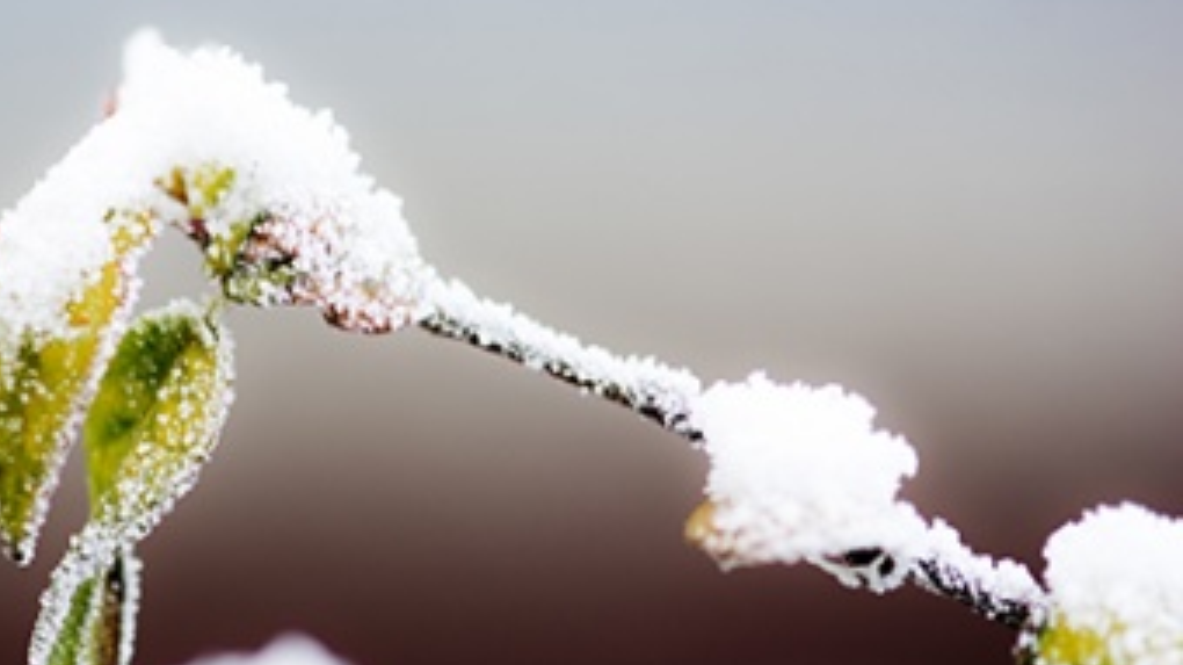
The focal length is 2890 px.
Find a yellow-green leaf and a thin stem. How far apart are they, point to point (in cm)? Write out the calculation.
Yellow-green leaf: pixel (33, 381), depth ≈ 19.6 cm
Thin stem: pixel (680, 419), depth ≈ 20.7 cm
Difference across the image ≈ 4.5 cm
Depth difference = 20.7 - 19.6 = 1.1 cm
Total distance = √(difference across the image² + depth difference²) = √(4.5² + 1.1²) = 4.6 cm
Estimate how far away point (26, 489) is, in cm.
19.8
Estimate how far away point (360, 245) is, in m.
0.203
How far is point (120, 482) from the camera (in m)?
0.204
